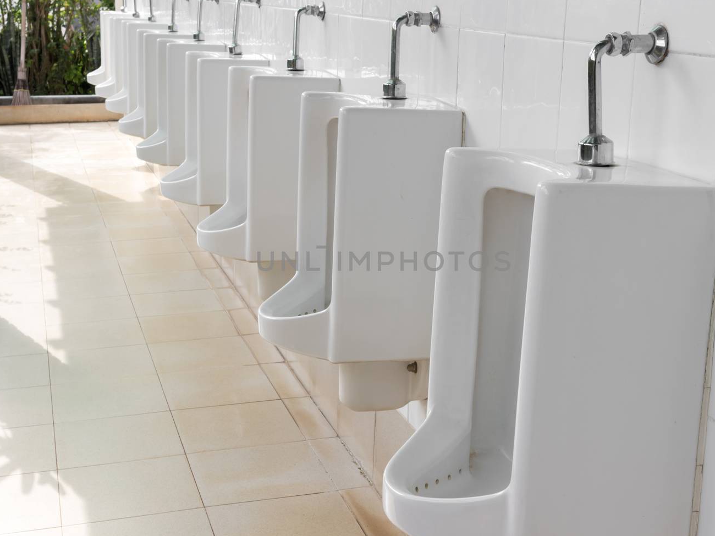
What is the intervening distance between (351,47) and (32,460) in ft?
4.58

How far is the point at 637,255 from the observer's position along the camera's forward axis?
101 centimetres

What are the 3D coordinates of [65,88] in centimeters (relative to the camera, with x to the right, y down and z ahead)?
(-285, -176, 863)

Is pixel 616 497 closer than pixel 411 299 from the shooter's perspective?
Yes

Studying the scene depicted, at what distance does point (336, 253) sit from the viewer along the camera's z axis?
1.65 m

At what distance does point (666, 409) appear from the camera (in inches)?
41.9

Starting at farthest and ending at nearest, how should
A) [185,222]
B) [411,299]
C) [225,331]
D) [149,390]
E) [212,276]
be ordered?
1. [185,222]
2. [212,276]
3. [225,331]
4. [149,390]
5. [411,299]

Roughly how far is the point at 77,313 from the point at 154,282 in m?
0.48

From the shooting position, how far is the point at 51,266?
4.08m

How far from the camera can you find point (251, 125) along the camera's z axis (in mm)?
2139

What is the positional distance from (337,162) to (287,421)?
1290 mm

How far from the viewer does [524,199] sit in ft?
4.28

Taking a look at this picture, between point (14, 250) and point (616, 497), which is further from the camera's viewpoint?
point (14, 250)

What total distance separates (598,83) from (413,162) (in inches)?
22.1

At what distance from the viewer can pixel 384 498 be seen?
3.87ft

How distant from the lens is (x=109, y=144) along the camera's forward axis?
7.05 metres

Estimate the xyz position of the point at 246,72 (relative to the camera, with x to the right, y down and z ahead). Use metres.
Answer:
(-0.30, -0.53, 2.38)

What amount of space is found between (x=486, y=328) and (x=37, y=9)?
806cm

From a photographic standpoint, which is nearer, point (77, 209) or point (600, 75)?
point (600, 75)

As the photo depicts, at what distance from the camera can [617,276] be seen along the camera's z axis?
101 centimetres

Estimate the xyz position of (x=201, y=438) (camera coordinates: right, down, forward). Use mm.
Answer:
(-452, 495, 2552)

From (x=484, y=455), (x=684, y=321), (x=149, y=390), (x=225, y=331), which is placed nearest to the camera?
(x=684, y=321)

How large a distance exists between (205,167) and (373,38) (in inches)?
31.9
